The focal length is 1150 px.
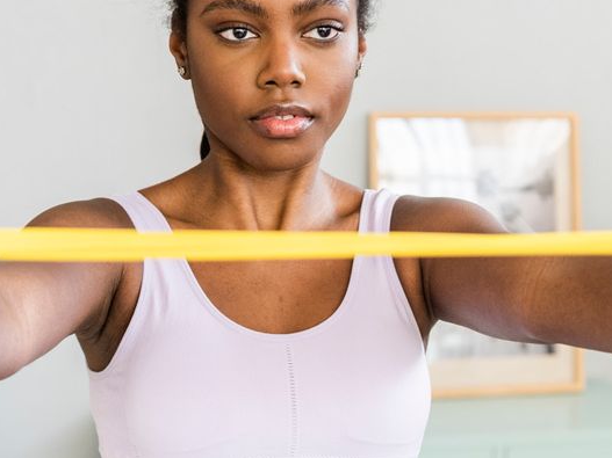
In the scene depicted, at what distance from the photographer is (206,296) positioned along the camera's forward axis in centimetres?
109

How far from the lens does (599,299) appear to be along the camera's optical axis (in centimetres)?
101

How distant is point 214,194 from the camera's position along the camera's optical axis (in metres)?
1.16

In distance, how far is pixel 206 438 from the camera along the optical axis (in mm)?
1028

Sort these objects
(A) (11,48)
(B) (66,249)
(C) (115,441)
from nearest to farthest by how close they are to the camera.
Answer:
(B) (66,249)
(C) (115,441)
(A) (11,48)

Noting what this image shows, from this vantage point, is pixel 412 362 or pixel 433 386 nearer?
pixel 412 362

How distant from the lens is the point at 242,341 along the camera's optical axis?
106 centimetres

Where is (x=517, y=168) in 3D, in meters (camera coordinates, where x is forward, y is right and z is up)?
(3.30, 0.60, 0.17)

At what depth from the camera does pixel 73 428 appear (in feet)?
10.4

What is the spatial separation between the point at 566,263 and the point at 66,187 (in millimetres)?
2247

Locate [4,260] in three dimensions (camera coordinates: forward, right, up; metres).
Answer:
(0.97, -0.25, -0.03)

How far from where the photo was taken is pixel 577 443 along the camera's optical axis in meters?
2.92

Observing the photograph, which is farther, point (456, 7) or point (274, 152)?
point (456, 7)

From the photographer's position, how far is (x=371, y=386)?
107 cm

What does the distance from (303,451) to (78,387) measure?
7.30 ft

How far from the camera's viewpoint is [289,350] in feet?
3.51

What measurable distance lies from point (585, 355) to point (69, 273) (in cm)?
262

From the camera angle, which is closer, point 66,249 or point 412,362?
point 66,249

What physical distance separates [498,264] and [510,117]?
2.27 m

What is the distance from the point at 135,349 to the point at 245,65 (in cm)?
28

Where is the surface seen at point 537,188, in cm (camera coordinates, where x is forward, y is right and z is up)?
(331, 66, 11)

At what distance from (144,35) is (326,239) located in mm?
2381

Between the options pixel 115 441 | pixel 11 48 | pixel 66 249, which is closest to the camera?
pixel 66 249
